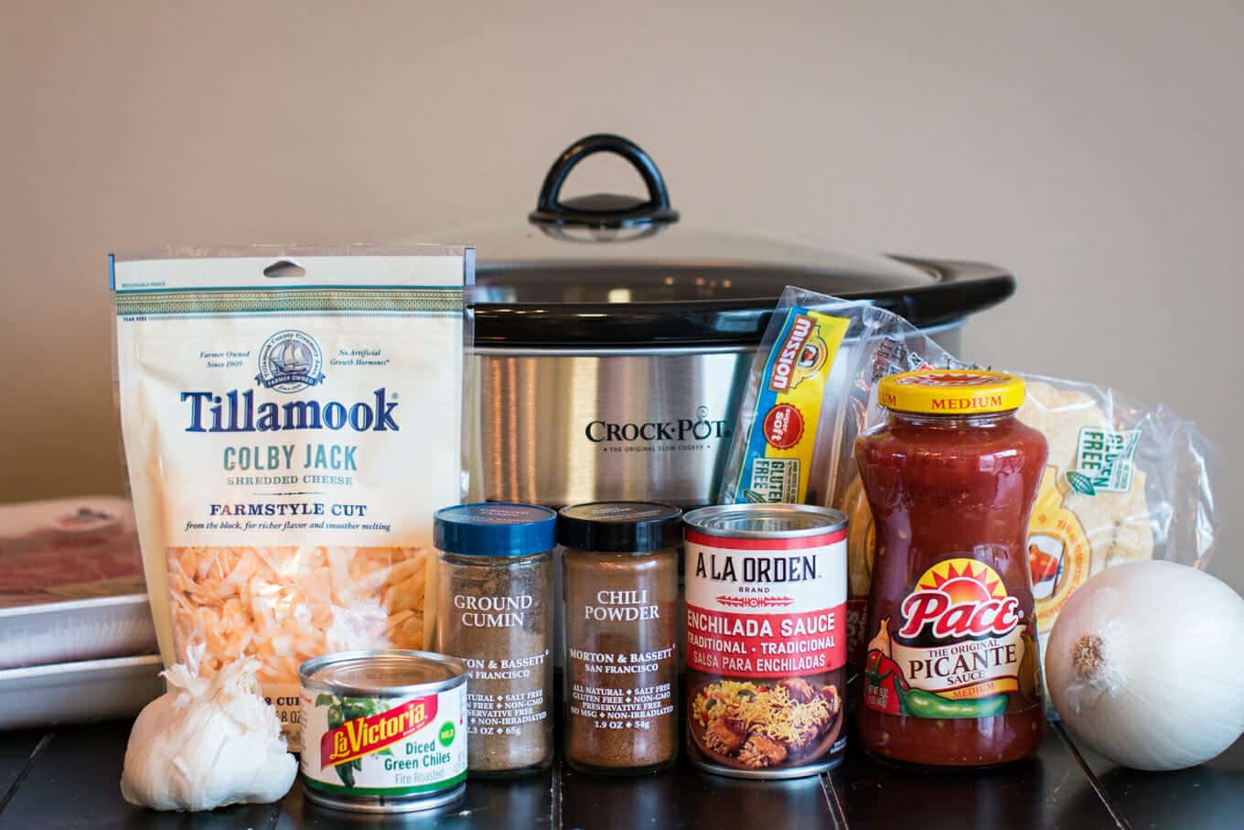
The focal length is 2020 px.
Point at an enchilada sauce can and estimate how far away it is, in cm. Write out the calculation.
Location: (766, 639)
Endpoints: (766, 504), (767, 775)
Span in the image = sqrt((767 - 766)^2 + (775 - 504)^2) = 271 px
Actual span: about 10.9 cm
Distance from the camera = focal length * actual span / span in the image = 2020 * 10.9 / 271 = 81.2 cm
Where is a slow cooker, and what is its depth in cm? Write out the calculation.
Location: (649, 336)
Endpoints: (477, 388), (1008, 273)
Span in the image = sqrt((1008 - 477)^2 + (388 - 273)^2) = 543 px
Actual span: about 23.8 cm
Distance from the camera = focal length * actual span / span in the image = 2020 * 23.8 / 543 = 88.5 cm
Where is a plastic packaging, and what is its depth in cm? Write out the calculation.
Location: (291, 443)
Endpoints: (287, 727), (310, 249)
Span in the image = sqrt((310 - 287)^2 + (727 - 249)^2) = 479 px
Actual span: about 20.3 cm
Distance from the camera = focal length * actual span / span in the image = 2020 * 20.3 / 479 = 85.6 cm
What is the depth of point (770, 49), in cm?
120.6
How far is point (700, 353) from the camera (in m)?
0.880
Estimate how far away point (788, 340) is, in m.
0.877
